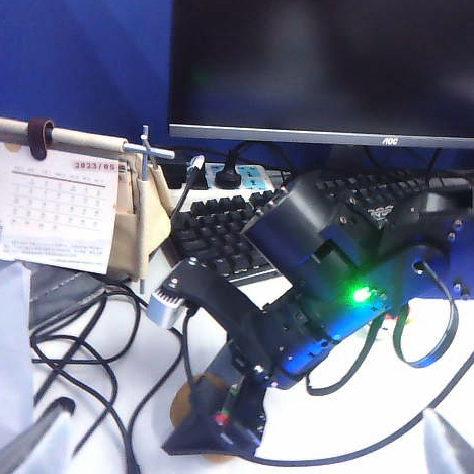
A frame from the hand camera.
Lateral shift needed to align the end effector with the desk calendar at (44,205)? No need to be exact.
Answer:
0.23 m left
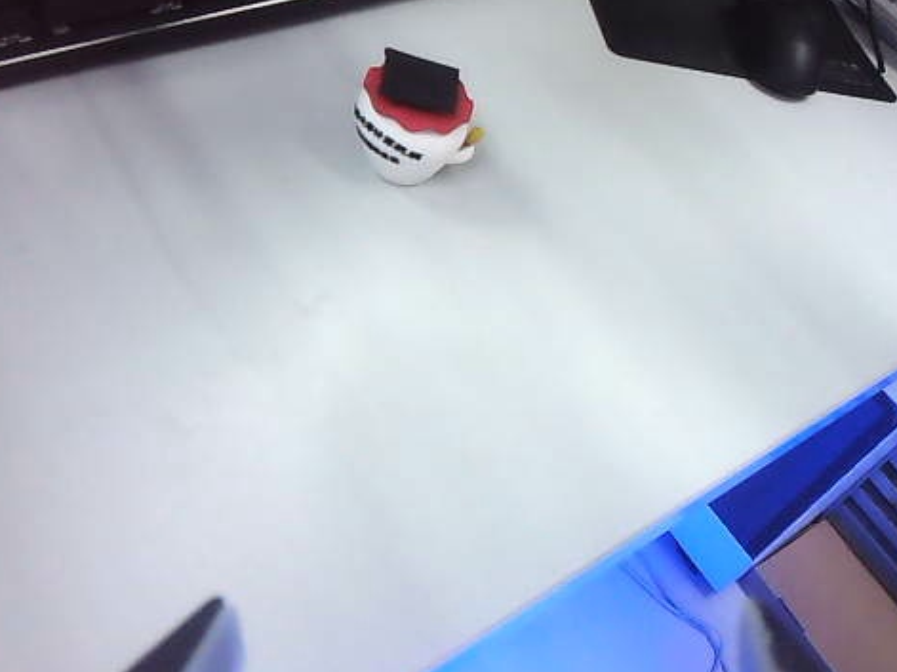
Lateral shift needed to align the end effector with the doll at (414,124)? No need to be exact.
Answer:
0.06 m left
